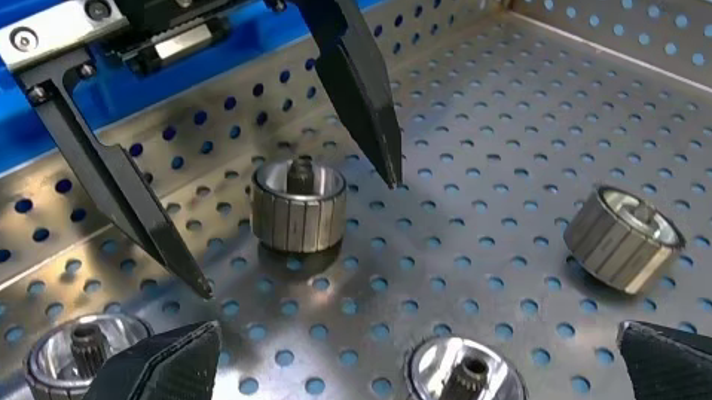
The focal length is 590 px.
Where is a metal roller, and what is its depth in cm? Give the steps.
Location: (620, 237)
Opposite edges: (582, 205), (659, 273)
Size in the image = sqrt((659 - 582)^2 + (273 - 205)^2) = 103 px
Actual size ≈ 3.5 cm
Distance from the camera = focal length * actual size / size in the image = 590 * 3.5 / 103 = 20.0 cm
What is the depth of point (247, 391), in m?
0.185
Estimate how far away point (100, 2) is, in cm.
15.9
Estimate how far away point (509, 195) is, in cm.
25.2
